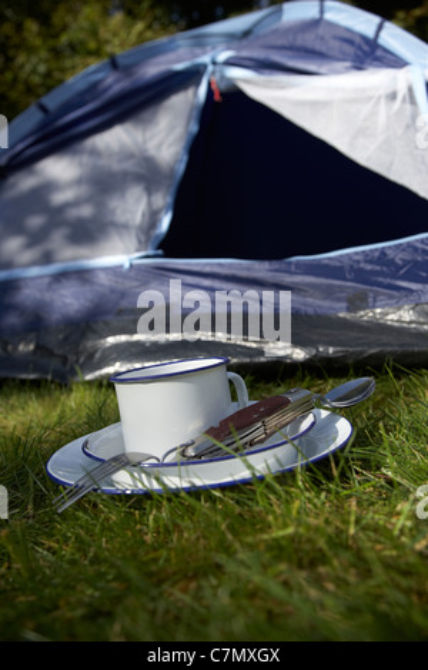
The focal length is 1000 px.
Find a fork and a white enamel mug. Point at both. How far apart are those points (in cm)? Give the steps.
Fork: at (99, 476), depth ≈ 76.0 cm
White enamel mug: at (174, 402), depth ≈ 78.2 cm
Offset across the image ≈ 7.9 cm
Depth offset = 78.2 - 76.0 = 2.2 cm
Straight-line distance = √(offset across the image² + depth offset²) = √(7.9² + 2.2²) = 8.2 cm
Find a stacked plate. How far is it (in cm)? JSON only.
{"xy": [204, 469], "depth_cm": 75.3}
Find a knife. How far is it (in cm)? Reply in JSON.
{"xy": [250, 425], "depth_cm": 78.8}
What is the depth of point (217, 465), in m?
0.75
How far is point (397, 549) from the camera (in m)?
0.70
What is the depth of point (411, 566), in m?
0.68
